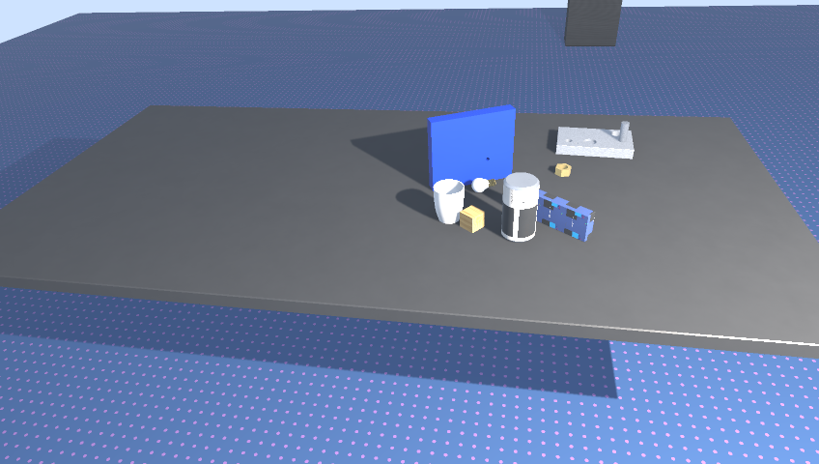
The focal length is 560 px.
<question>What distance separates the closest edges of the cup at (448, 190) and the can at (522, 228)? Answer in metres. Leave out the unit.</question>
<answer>0.085</answer>
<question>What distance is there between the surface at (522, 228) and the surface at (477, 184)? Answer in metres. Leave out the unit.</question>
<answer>0.203</answer>
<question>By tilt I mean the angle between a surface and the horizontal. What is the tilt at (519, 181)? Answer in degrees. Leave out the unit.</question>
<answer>0</answer>
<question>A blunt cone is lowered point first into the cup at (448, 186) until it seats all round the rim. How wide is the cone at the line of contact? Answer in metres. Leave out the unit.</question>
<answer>0.059</answer>
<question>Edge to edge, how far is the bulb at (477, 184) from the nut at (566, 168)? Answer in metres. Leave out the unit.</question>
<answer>0.156</answer>
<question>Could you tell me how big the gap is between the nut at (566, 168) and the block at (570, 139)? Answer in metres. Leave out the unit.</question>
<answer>0.080</answer>
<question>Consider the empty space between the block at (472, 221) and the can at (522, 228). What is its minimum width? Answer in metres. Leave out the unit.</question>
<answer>0.037</answer>
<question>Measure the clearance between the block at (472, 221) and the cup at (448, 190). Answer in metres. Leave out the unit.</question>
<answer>0.008</answer>
